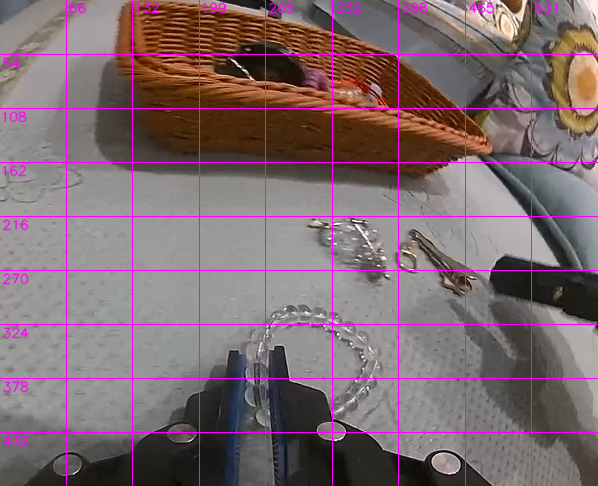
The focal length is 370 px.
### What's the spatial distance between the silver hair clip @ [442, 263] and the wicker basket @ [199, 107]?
About 0.174 meters.

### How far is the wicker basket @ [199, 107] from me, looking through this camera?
About 0.176 meters.

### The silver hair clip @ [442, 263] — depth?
About 0.229 meters.

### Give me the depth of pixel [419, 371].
About 0.163 meters.

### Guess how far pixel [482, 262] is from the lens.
About 0.256 meters.

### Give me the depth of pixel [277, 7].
About 0.869 meters.

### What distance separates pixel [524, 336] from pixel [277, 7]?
About 0.986 meters.

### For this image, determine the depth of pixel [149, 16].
About 0.253 meters.

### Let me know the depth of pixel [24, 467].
About 0.075 meters.

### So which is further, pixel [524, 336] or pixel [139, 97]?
Pixel [524, 336].

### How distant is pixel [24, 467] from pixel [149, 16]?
About 0.323 meters.

